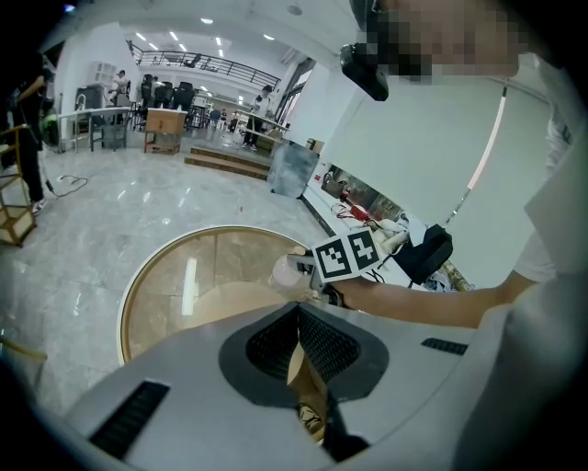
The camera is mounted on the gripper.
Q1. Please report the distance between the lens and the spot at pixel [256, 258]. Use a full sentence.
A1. The range from the camera to the spot at pixel [256, 258] is 0.53 meters.

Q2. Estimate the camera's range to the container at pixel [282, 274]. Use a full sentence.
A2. Seen from the camera, the container at pixel [282, 274] lies at a depth of 0.35 meters.

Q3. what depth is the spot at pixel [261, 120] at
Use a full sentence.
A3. The distance between the camera and the spot at pixel [261, 120] comes out to 2.41 meters.

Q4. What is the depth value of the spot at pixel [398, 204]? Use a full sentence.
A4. The spot at pixel [398, 204] has a depth from the camera of 1.20 meters.

